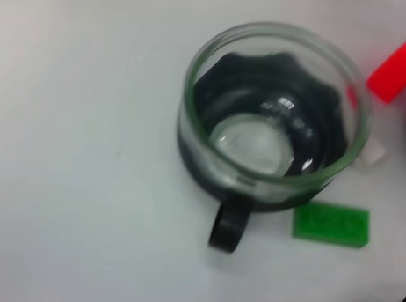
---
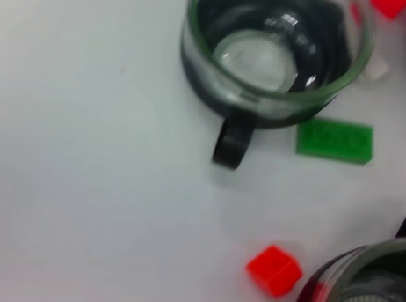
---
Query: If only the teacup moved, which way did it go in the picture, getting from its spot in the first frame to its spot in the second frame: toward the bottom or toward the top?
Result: toward the top
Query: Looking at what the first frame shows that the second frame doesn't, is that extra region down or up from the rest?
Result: up
